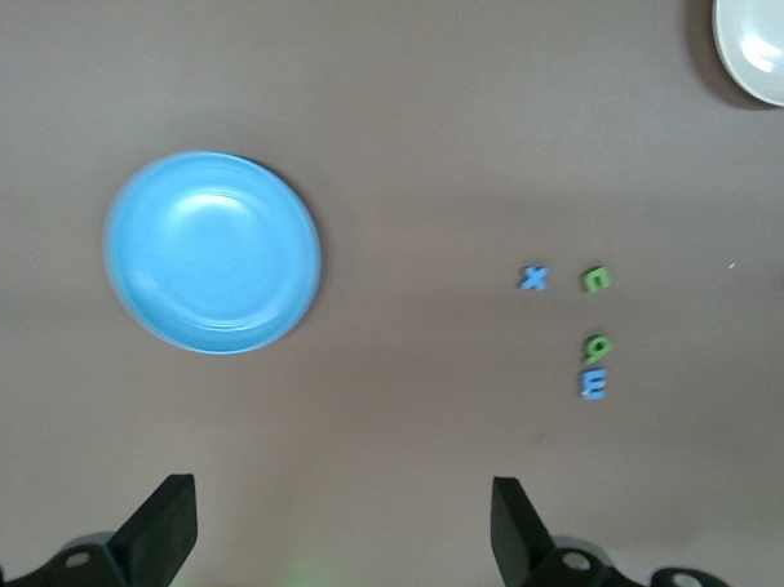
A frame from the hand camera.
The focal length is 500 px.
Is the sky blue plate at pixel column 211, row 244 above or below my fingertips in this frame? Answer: above
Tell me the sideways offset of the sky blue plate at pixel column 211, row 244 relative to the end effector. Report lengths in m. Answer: left by 0.154 m
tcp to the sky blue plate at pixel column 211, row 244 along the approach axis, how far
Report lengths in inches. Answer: 13.6 in
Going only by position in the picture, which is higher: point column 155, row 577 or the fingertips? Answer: the fingertips
